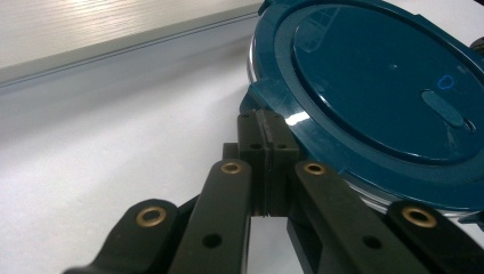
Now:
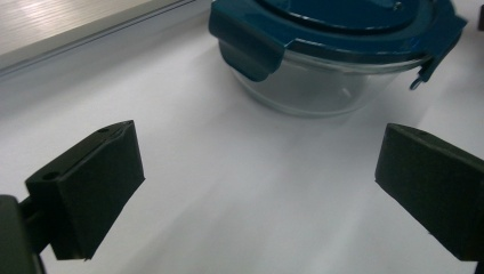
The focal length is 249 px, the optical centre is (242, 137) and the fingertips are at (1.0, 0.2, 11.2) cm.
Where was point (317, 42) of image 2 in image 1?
[372, 181]
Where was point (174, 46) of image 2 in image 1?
[195, 81]
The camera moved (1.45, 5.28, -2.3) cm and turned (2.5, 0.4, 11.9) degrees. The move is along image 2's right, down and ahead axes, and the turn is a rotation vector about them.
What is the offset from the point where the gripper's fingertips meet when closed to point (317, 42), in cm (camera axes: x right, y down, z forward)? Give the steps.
Same point in image 1: (372, 181)
Lens distortion: small
Corrected for the turn = (372, 181) rotated by (-2.5, -0.4, -11.9) degrees = (378, 164)
Disparity in y = 164 - 42 = 122 px
Pixels from centre = 164 - 137 = 27 px
Depth = (focal length · move down - pixels from centre · move ahead) / disparity = (249 · 5.28 - 27 · (-2.3)) / 122 = (1314.72 - (-62.1)) / 122 = 1376.82 / 122 = 11.3 cm
Right of the camera = (x - centre x) · depth / focal length = (317 - 242) · 11.3 / 249 = 3.4 cm
Down from the camera = (y - centre y) · depth / focal length = (42 - 137) · 11.3 / 249 = -4.3 cm
Offset = (right, down, depth) - fingertips = (3.4, -4.3, 11.3) - (1.0, 0.2, 11.2) = (2.4, -4.5, 0.1) cm
Is that point where the fingertips would close? no
